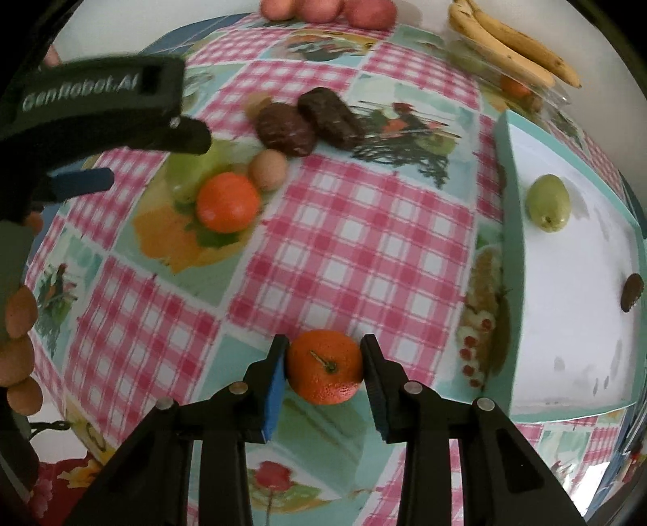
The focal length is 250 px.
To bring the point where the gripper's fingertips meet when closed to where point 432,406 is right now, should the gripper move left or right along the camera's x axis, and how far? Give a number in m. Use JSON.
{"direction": "right", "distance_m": 0.034}

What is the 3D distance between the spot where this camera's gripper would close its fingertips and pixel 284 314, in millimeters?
27

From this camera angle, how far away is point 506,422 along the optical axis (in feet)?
0.171

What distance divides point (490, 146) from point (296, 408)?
248 mm

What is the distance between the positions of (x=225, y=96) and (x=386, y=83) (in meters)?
0.154

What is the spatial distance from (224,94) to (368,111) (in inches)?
5.55

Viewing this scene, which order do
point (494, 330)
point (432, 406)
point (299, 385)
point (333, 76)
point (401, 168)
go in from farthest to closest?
point (333, 76) → point (401, 168) → point (494, 330) → point (299, 385) → point (432, 406)

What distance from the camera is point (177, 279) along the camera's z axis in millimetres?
138

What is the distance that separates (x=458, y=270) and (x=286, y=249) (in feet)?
0.343

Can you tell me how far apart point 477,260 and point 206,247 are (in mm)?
172

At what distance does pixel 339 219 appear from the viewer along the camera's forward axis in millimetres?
145

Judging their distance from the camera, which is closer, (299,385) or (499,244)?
(299,385)

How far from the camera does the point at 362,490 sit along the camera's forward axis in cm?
10.4

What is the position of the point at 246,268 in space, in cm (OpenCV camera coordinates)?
(-4.4, -0.5, 13.9)

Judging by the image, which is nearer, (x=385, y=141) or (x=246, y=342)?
(x=246, y=342)

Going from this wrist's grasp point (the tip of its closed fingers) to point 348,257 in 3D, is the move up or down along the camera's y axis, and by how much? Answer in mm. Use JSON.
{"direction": "up", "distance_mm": 48}

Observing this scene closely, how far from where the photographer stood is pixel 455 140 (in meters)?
0.160

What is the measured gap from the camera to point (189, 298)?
0.135 metres

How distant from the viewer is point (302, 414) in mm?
118

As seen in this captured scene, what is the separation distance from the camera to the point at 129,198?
15.6cm

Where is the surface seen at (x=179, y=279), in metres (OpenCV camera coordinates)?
(-0.089, 0.001, 0.138)

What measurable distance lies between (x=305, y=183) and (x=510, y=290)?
5.66 inches

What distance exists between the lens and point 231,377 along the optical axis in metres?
0.123

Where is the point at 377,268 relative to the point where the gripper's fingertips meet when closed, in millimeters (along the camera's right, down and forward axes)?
(30, -42, 8)

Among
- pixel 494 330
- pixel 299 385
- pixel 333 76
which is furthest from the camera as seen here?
pixel 333 76

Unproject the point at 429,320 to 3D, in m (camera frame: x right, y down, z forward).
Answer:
(0.060, 0.024, 0.130)

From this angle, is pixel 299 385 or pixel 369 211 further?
pixel 369 211
